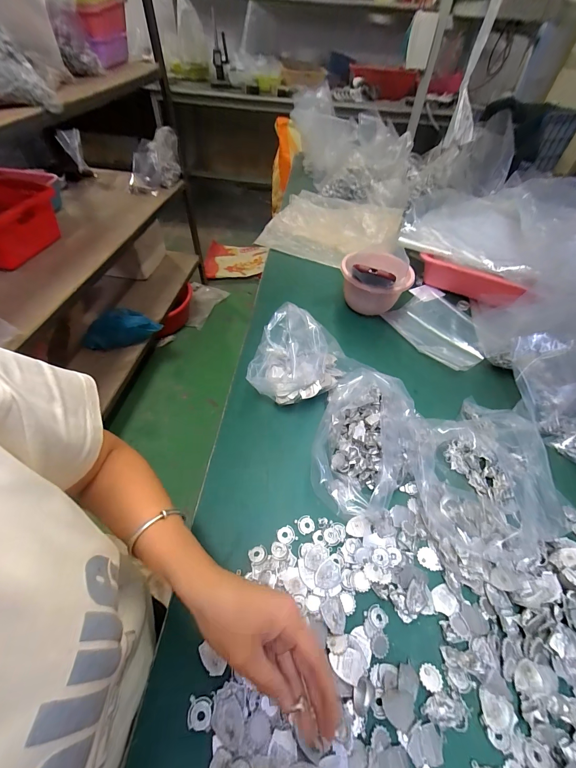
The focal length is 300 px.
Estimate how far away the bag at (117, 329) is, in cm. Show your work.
Endpoints: (82, 339), (161, 325)
Real span ≈ 32.8 cm
Apparent span = √((161 - 82)² + (339 - 325)²) = 80 px
Distance from the camera = focal length × real span / apparent span = 300 × 32.8 / 80 = 123.0 cm
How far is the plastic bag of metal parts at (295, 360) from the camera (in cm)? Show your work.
Endpoints: (312, 316), (259, 394)
Real span ≈ 15.2 cm
Apparent span = √((312 - 259)² + (394 - 316)²) = 94 px
Distance from the camera = focal length × real span / apparent span = 300 × 15.2 / 94 = 48.5 cm
